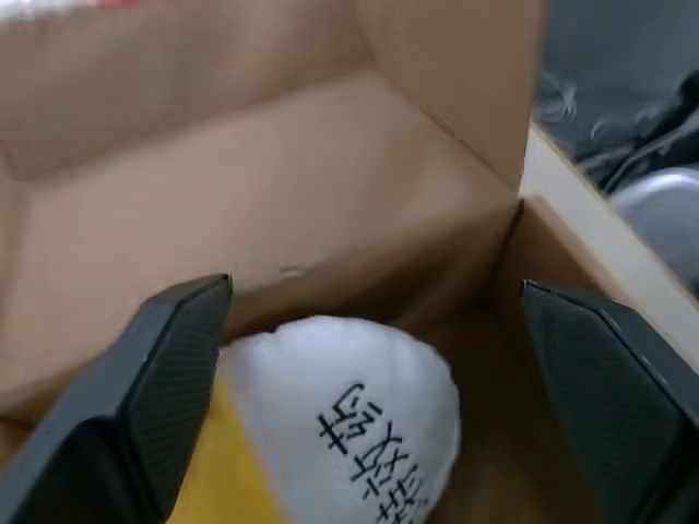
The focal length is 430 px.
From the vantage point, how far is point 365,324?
0.376 feet

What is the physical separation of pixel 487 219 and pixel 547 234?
16 mm

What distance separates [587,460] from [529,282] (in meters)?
0.041

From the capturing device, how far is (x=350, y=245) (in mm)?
116

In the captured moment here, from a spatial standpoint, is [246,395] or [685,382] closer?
[685,382]

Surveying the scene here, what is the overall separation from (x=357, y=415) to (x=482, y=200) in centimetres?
6.6

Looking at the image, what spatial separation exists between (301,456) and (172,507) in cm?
3.9

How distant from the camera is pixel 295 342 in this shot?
107mm

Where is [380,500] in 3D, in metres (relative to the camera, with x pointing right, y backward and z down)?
(0.008, -0.105, 0.058)

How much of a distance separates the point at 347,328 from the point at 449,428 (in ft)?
0.135

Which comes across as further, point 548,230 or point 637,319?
point 548,230

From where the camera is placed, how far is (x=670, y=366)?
63 millimetres

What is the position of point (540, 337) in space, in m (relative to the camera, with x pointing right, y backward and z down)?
(0.043, -0.096, 0.017)

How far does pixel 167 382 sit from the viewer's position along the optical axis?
6.5 cm

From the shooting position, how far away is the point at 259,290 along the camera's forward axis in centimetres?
11.2

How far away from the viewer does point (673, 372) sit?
6.1 centimetres

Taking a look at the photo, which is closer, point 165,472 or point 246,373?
point 165,472

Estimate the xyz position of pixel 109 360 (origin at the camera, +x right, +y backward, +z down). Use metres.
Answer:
(-0.035, -0.062, 0.014)

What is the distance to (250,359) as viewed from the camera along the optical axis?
4.33 inches

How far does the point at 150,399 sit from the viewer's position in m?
0.060
